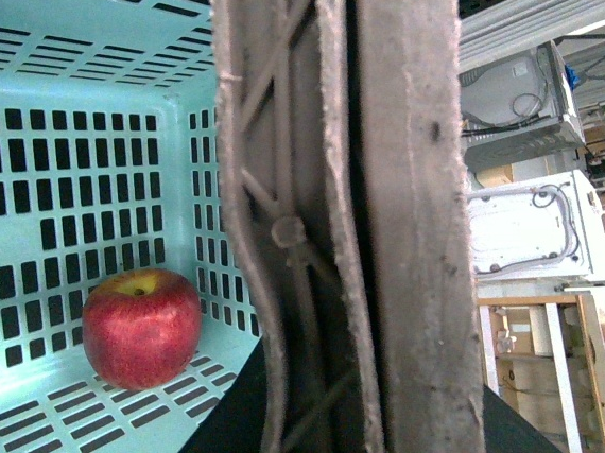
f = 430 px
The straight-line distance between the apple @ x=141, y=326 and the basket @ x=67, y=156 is 130 mm.
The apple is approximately 73 mm in width.
